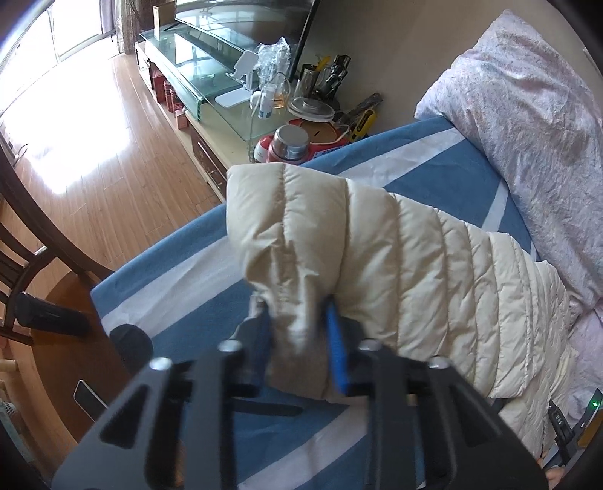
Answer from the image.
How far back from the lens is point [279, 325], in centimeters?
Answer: I'd estimate 10.6cm.
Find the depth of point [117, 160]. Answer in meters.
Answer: 0.867m.
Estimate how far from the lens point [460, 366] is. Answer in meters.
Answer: Point [460, 366] sits about 0.128m away.
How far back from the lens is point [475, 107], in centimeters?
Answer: That's 25.0cm.
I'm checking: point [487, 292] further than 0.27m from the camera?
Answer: no
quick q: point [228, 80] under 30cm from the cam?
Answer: no
